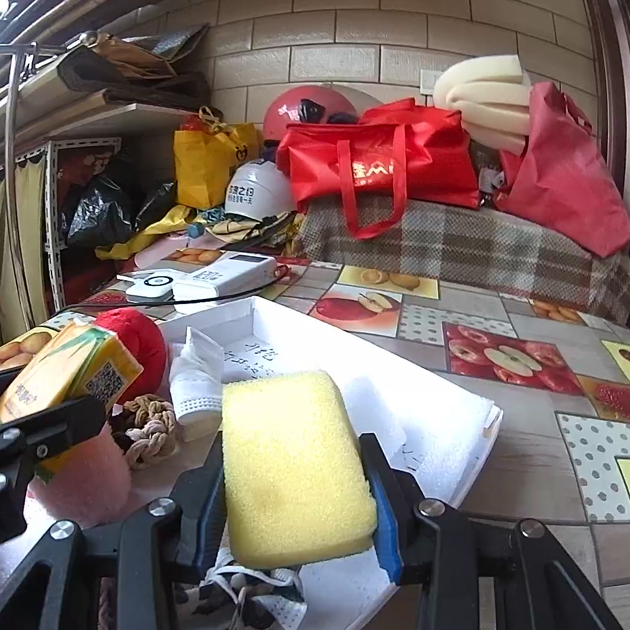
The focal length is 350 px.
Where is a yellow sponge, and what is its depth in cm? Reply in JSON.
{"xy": [300, 502], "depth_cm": 8.8}
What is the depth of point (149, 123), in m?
0.784
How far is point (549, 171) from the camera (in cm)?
46.2
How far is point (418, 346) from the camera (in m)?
0.349
